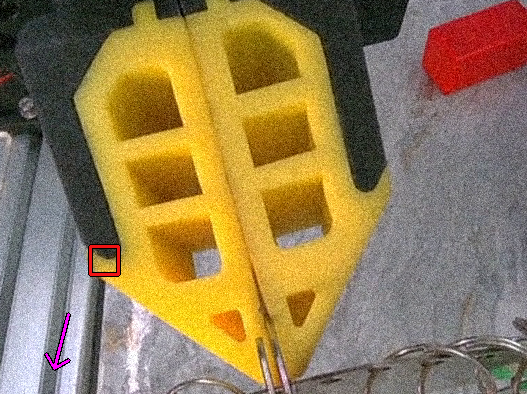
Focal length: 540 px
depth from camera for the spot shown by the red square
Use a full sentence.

The spot shown by the red square appears at a camera distance of 8.8 cm.

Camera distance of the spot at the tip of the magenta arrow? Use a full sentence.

From the look of it, the spot at the tip of the magenta arrow is 26.2 cm from the camera.

